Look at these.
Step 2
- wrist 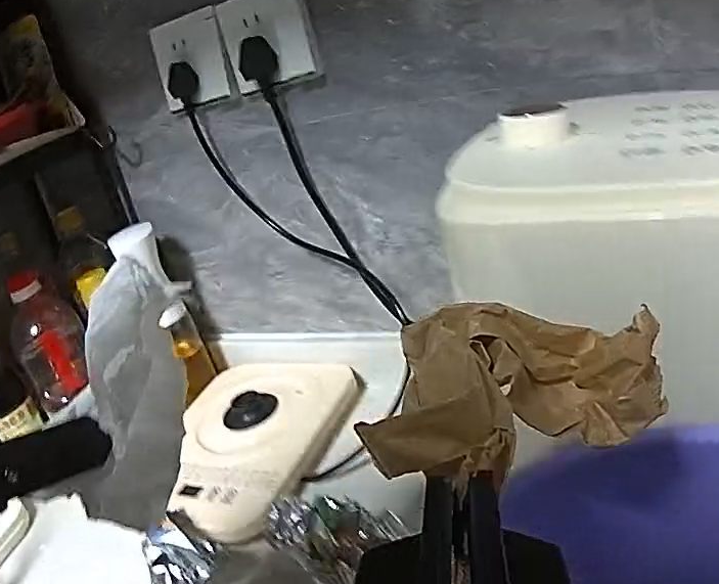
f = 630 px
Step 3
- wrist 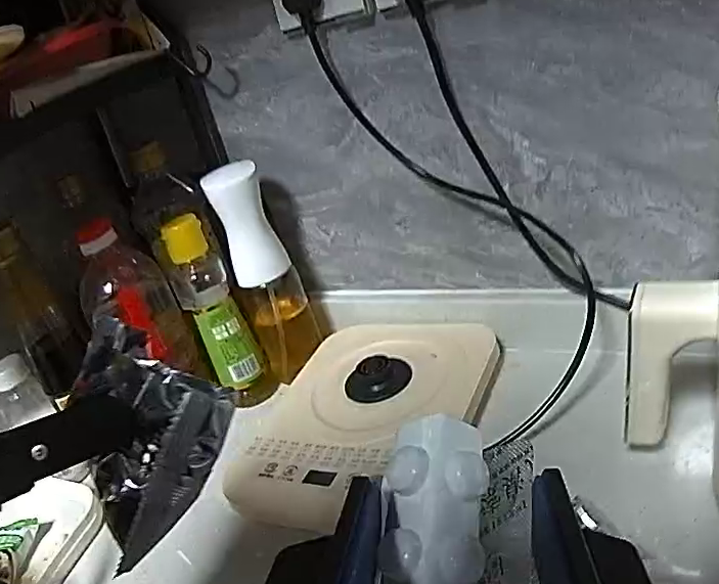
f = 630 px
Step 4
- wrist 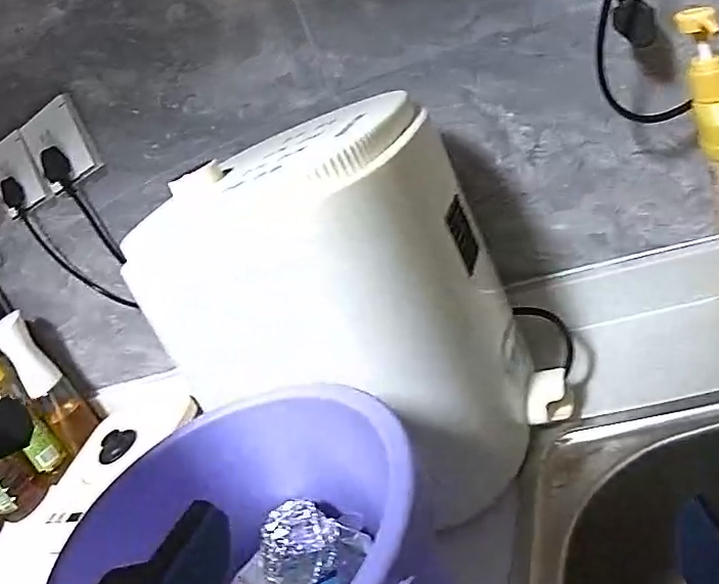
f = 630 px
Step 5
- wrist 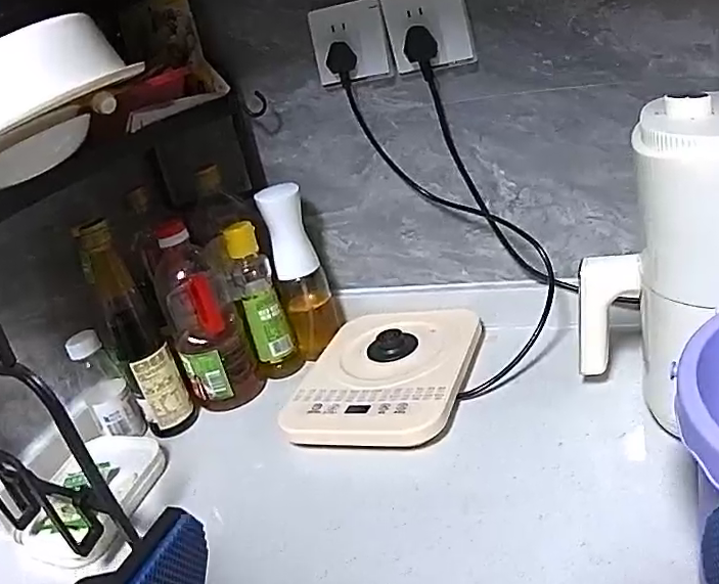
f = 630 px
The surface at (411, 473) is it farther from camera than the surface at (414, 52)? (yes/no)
no
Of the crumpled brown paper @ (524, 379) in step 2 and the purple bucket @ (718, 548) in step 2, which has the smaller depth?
crumpled brown paper
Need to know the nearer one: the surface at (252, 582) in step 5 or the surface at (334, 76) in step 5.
surface at (252, 582) in step 5
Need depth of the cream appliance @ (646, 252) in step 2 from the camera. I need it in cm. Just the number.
22.2
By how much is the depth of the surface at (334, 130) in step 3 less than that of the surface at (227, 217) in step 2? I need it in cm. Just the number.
9.9
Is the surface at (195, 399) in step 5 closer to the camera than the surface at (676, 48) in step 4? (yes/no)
no
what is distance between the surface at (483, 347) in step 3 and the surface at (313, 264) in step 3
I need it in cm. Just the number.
19.7
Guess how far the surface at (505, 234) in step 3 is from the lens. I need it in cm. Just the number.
50.4
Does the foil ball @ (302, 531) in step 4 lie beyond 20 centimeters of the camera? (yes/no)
yes
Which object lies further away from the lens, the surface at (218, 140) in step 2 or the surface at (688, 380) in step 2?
surface at (218, 140) in step 2
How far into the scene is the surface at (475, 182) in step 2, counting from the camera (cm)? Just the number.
27.3
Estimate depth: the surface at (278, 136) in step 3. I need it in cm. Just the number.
55.9
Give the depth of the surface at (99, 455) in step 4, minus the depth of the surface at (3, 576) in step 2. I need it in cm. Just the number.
18.1
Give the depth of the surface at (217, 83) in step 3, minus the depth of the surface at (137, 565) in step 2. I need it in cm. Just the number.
8.2
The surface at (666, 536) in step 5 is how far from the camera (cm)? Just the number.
38.4
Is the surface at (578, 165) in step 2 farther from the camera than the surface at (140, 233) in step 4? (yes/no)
no
